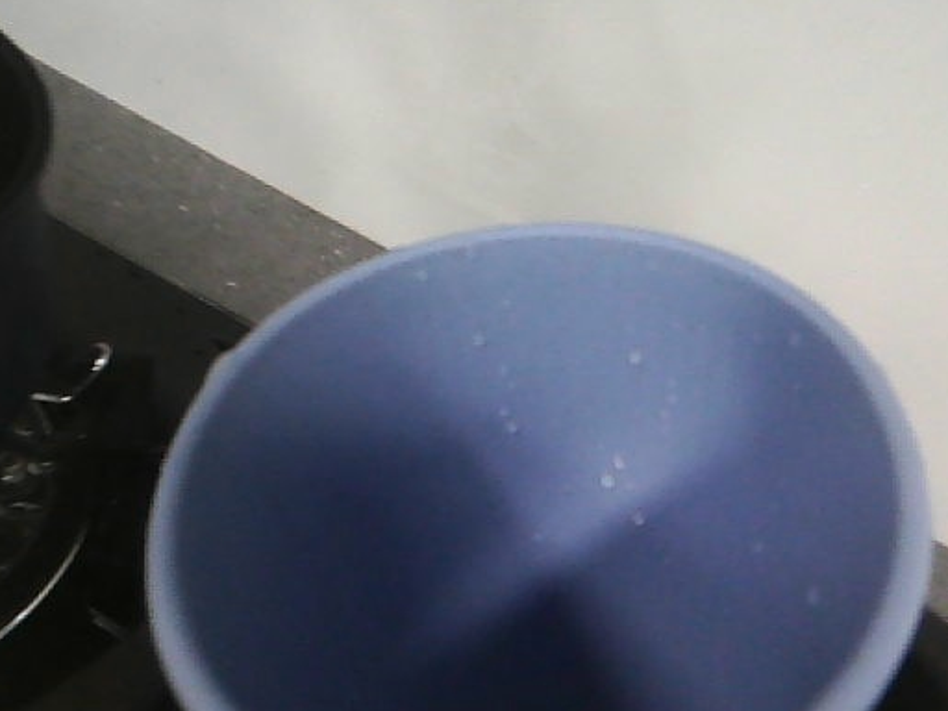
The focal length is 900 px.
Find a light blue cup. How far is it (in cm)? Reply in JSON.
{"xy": [543, 534], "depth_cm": 13.7}
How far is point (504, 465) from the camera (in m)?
0.13
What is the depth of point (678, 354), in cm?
11.5
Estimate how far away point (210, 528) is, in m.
0.09
